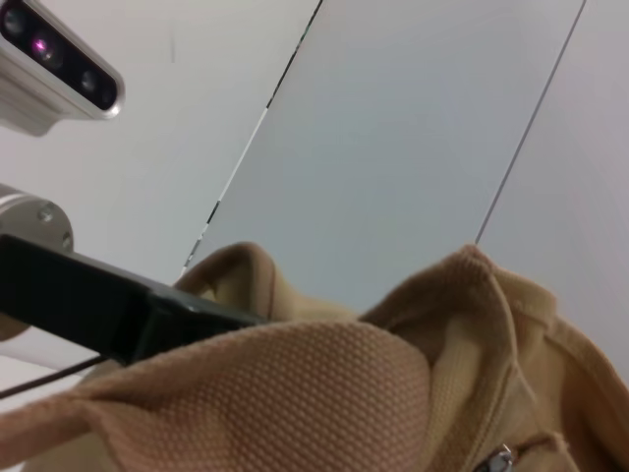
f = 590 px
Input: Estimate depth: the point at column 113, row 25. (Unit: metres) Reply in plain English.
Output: The point at column 113, row 25 sits 0.679 metres from the camera.
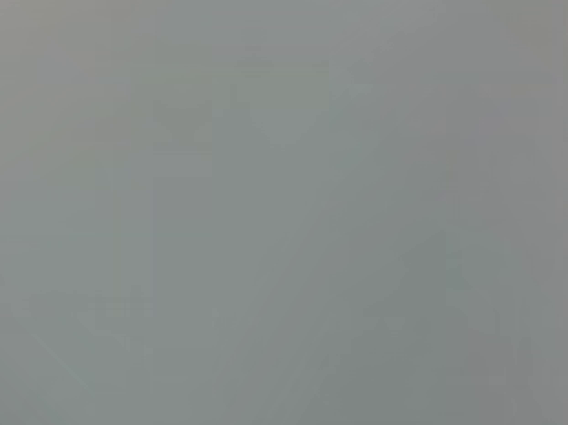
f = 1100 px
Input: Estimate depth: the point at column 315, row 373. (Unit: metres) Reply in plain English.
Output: The point at column 315, row 373 sits 0.446 metres from the camera.
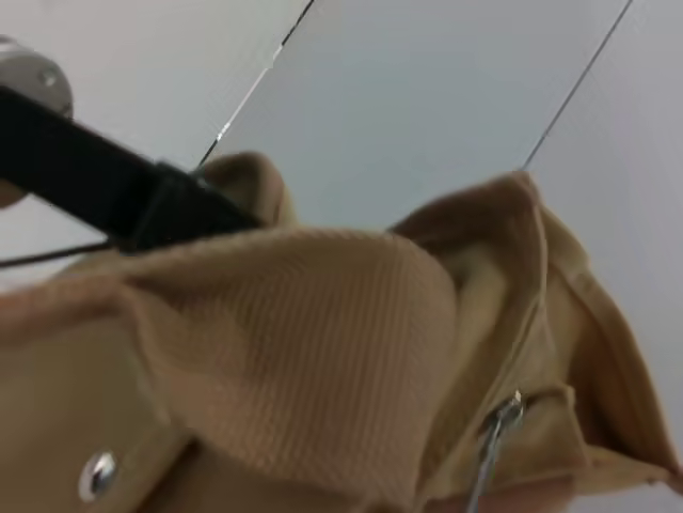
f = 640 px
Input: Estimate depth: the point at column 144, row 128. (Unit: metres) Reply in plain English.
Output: The point at column 144, row 128 sits 0.743 metres from the camera.
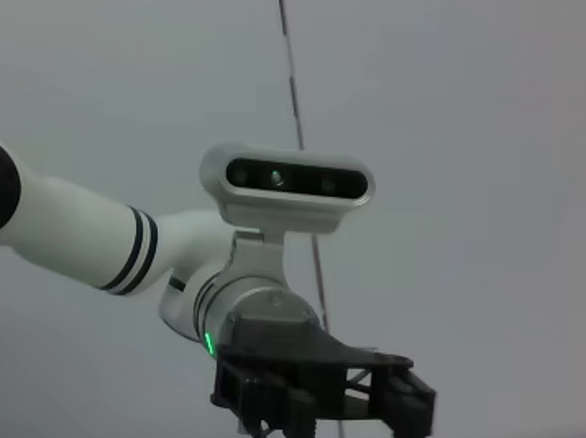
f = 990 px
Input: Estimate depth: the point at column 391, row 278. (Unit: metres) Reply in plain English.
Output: The point at column 391, row 278 sits 0.888 metres from the camera.
